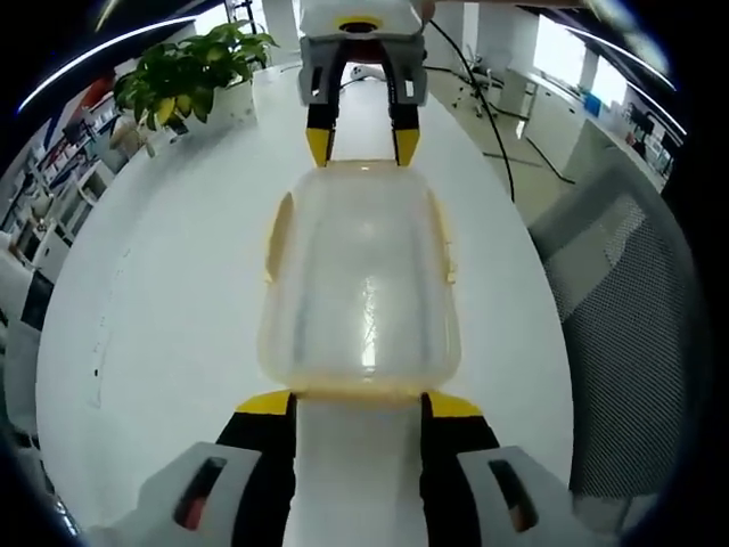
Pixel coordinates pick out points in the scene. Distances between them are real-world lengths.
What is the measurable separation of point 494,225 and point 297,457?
305 mm

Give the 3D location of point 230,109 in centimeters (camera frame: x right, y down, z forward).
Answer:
(-29.6, -38.8, 38.2)

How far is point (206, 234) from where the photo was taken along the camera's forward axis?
0.262m

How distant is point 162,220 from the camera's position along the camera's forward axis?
0.960 feet

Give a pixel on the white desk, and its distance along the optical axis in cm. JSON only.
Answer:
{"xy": [171, 284], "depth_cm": 22.8}

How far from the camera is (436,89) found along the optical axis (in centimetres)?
287.1

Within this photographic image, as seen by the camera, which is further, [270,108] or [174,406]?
[270,108]

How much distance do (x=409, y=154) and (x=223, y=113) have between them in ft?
1.610

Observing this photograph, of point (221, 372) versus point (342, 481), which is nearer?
point (342, 481)

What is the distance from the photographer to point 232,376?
177mm

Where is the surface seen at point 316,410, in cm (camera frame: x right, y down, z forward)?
(-3.5, 9.9, 16.4)

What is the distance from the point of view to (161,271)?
23.9 cm

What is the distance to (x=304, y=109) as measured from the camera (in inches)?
17.53

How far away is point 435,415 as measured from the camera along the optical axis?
0.270 ft

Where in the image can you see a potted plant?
(188, 74)

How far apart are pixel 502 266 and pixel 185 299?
34.5cm

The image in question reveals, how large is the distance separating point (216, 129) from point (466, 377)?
663 mm

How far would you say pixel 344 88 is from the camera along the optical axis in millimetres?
529

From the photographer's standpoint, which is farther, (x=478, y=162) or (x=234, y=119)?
(x=234, y=119)
